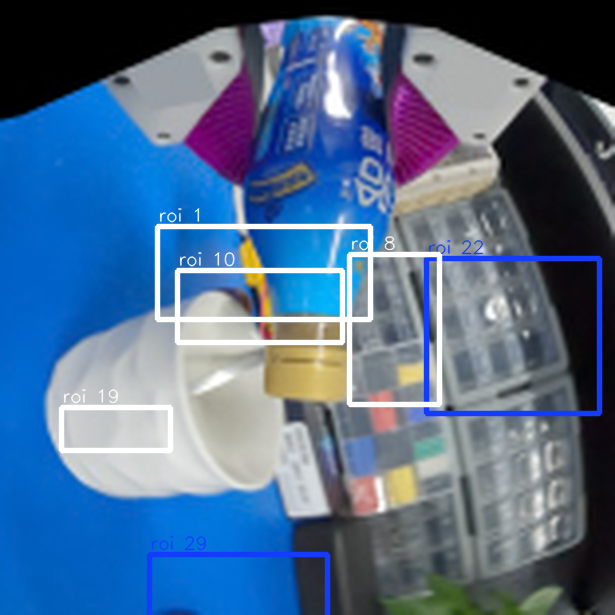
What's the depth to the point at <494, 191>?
0.437 meters

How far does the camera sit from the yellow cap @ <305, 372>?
0.090 meters

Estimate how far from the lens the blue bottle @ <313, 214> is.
0.089 meters

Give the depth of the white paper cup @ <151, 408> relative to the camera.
0.105 meters

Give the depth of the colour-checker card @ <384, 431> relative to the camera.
0.375 meters

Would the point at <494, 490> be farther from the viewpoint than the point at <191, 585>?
yes

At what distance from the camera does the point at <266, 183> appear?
0.094 meters

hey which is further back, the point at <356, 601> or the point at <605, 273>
the point at <605, 273>

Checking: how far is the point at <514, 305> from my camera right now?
0.404 meters

